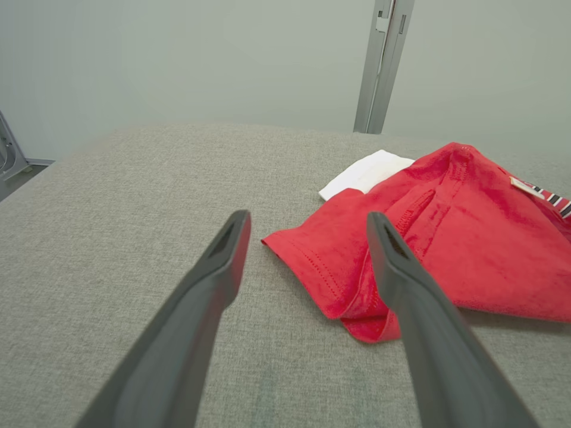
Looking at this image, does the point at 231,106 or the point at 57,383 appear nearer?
the point at 57,383

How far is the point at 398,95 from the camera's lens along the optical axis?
654 millimetres

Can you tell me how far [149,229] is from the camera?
0.241m

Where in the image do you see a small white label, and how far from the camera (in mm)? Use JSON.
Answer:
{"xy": [523, 186], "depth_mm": 234}

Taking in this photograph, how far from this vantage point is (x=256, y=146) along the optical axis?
35.6cm

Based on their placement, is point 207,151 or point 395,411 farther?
point 207,151

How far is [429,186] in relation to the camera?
0.817 ft

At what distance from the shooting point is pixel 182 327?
6.7 centimetres

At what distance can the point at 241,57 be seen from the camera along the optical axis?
2.109 ft

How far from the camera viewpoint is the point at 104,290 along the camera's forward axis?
0.198 metres

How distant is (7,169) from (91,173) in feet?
2.584

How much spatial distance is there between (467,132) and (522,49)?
199mm

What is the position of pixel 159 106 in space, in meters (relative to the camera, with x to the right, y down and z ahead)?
(-0.314, -0.273, 0.737)

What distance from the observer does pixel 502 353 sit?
0.545 feet

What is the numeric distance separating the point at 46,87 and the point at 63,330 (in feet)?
2.720

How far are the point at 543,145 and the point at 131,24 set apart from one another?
40.25 inches

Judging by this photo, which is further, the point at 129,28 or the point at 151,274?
the point at 129,28

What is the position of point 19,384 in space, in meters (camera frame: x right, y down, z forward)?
(-0.141, 0.091, 0.156)
